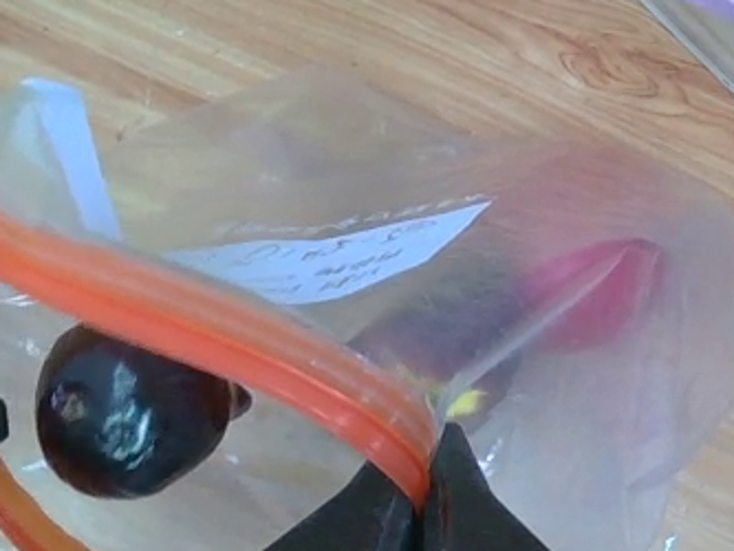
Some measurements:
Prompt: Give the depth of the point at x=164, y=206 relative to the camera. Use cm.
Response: Depth: 37.0 centimeters.

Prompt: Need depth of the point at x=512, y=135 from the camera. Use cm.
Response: The depth is 38.0 centimeters.

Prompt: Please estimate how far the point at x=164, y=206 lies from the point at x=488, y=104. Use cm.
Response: It comes to 14.6 centimeters.

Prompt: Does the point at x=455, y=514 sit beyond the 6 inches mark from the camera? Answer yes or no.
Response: no

